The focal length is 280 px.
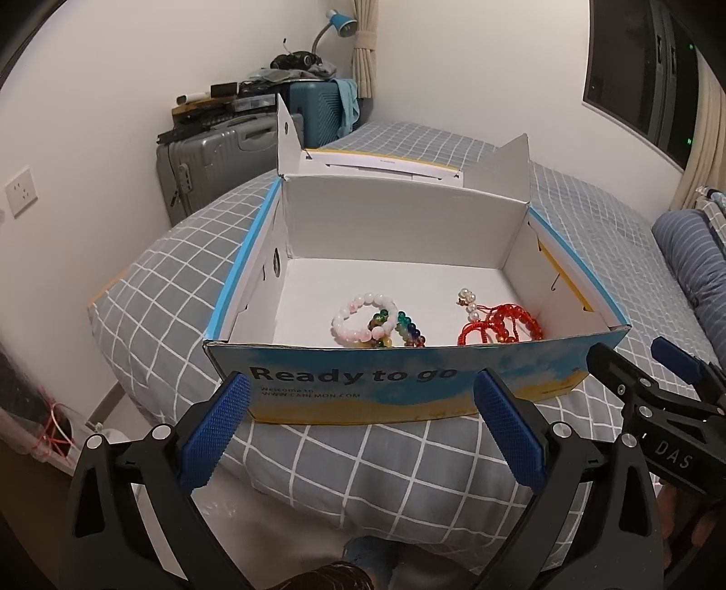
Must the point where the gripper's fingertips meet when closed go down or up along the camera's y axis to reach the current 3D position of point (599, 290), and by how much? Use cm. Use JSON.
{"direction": "up", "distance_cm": 4.2}

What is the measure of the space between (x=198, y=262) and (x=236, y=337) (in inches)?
9.24

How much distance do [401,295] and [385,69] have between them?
4.076 feet

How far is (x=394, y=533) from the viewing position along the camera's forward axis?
0.572 ft

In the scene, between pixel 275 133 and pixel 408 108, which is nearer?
pixel 275 133

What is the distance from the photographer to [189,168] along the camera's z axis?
548 millimetres

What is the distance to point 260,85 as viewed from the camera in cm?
69.4

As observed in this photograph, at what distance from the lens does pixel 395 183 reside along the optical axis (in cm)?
30.3

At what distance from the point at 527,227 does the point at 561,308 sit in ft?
0.420

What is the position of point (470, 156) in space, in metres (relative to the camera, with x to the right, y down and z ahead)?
(0.417, -0.539, 0.907)

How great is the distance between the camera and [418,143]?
956 mm

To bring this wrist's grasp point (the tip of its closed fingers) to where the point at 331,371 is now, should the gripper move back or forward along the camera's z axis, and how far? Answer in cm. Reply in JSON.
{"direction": "forward", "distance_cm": 2.0}

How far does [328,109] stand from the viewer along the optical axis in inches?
33.99

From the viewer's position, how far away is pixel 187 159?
0.531 metres

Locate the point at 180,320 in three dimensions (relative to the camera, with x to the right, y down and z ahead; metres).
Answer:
(-0.207, 0.025, 0.272)

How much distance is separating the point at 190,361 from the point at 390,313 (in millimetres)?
217

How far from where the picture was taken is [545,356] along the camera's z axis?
0.166m

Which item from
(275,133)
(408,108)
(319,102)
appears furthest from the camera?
(408,108)

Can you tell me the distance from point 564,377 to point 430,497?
16.3cm

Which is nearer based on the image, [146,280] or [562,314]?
[562,314]

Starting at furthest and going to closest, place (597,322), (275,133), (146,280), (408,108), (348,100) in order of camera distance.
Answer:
(408,108) → (348,100) → (275,133) → (146,280) → (597,322)

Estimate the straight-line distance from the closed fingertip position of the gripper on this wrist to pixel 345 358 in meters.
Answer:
0.013

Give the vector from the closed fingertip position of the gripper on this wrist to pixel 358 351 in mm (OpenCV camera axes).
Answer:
(-1, -8, 7)

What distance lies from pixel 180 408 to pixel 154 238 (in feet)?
2.403

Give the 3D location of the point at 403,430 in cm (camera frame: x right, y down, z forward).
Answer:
(3.7, 11.3, 21.9)

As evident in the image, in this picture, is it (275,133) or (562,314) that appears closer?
(562,314)

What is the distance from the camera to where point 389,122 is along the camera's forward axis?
1.087 meters
